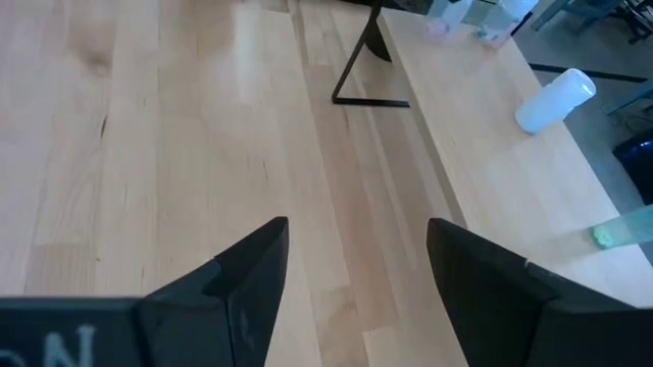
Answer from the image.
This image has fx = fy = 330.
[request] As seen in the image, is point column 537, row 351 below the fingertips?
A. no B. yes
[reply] B
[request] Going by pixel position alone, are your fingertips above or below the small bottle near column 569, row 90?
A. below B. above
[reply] A
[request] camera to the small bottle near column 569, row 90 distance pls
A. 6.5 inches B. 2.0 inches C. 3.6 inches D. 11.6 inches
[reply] D
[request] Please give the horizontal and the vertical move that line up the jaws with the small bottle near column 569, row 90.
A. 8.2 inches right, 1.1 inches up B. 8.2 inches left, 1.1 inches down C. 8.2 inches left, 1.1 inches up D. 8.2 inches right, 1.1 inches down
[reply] A
